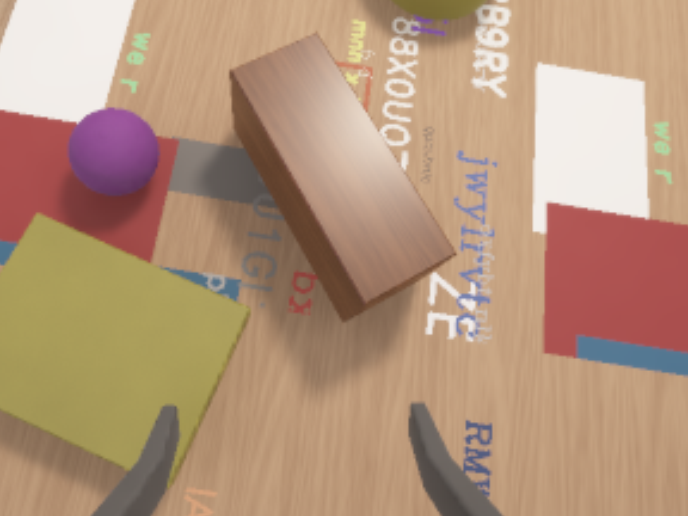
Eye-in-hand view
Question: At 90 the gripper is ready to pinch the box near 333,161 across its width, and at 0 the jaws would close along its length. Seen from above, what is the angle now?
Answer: about 62 degrees

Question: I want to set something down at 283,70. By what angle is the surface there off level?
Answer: about 0 degrees

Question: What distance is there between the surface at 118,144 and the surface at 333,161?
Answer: about 92 millimetres

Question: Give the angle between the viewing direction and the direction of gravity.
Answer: about 16 degrees

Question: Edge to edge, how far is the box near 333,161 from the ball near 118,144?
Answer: about 38 millimetres

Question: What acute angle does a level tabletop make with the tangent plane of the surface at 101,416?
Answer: about 0 degrees

